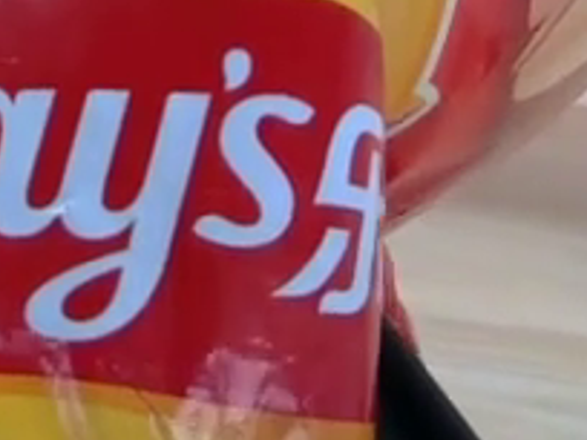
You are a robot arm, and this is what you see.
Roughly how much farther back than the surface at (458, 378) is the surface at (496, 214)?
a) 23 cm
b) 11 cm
b) 11 cm
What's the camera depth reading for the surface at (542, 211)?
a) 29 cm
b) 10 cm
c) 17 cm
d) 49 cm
d) 49 cm
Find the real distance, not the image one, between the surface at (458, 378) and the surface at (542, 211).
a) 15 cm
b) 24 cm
a) 15 cm
